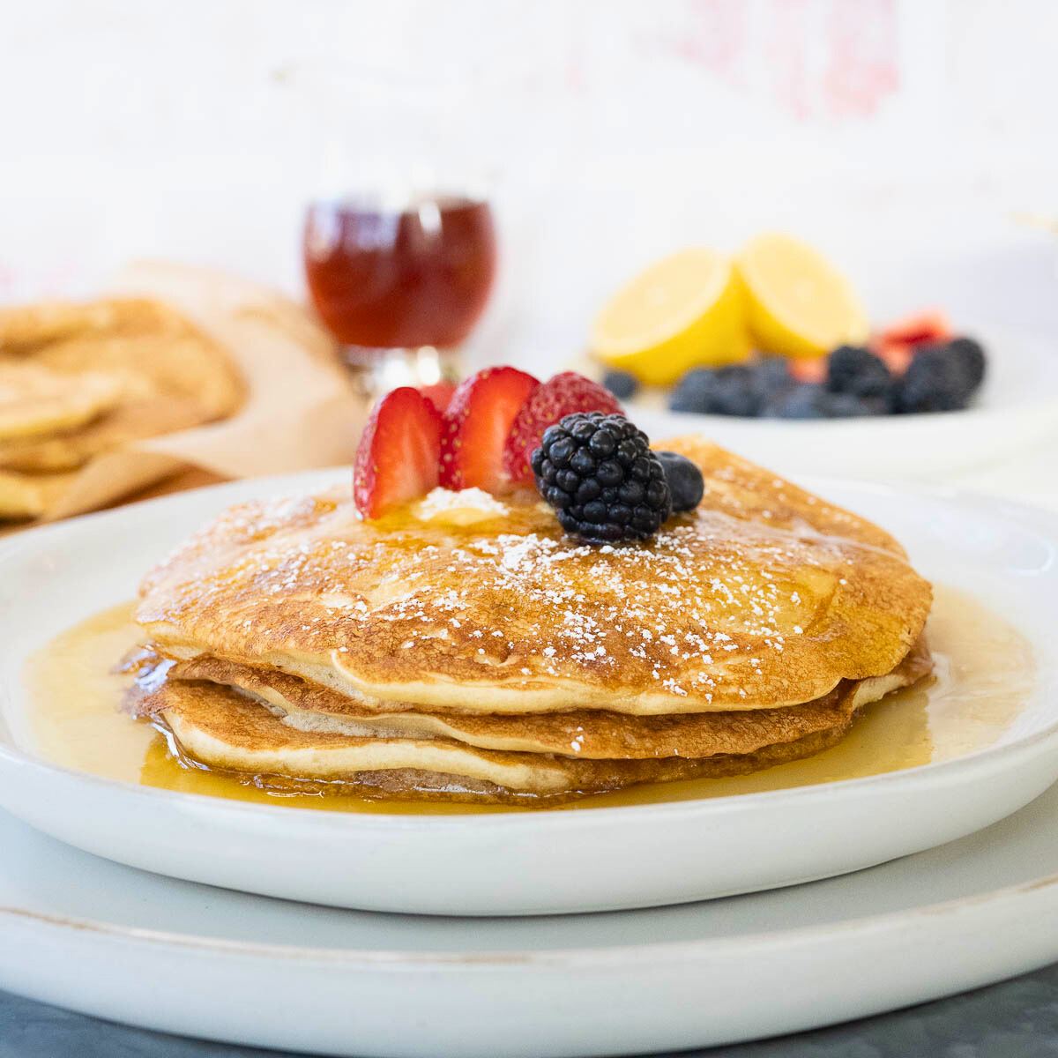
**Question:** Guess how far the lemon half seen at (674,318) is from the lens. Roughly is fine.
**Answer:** ~25 in

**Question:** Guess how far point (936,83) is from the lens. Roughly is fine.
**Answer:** ~30 in

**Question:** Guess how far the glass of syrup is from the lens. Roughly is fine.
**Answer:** ~25 in

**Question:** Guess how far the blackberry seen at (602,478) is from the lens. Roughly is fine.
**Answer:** ~14 in

